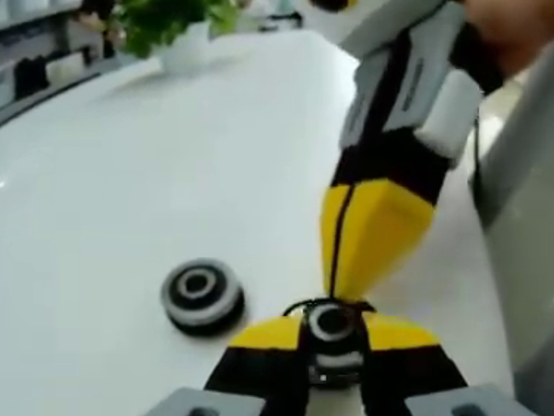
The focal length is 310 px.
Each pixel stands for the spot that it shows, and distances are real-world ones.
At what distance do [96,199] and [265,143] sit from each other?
18.8cm

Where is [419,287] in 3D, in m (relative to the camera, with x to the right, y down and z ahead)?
(0.077, 0.046, 0.157)

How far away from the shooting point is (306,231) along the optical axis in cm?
20.9

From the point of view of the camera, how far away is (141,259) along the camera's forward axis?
201mm

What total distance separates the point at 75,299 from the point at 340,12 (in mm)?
234

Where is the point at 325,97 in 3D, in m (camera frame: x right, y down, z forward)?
(0.071, -0.165, 0.443)

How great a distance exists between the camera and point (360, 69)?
6.50 inches

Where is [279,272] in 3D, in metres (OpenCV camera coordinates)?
(0.001, 0.038, 0.182)

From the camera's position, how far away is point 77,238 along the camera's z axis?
0.738 ft

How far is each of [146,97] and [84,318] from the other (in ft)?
1.743

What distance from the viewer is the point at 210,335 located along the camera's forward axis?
0.150 metres

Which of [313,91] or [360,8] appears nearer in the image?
[360,8]

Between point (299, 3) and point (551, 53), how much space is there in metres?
0.205

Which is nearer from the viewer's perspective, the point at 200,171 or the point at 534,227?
the point at 534,227

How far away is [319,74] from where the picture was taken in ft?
1.891

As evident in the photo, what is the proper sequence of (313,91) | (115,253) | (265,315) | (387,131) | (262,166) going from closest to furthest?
(387,131) < (265,315) < (115,253) < (262,166) < (313,91)

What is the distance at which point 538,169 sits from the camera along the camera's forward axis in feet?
0.570

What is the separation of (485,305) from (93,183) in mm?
364

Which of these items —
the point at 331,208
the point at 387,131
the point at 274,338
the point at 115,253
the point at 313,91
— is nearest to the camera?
the point at 274,338

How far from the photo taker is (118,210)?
0.253 meters

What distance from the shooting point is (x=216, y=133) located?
1.214 ft

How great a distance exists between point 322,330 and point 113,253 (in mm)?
162

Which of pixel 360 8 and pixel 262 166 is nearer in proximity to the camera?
pixel 360 8
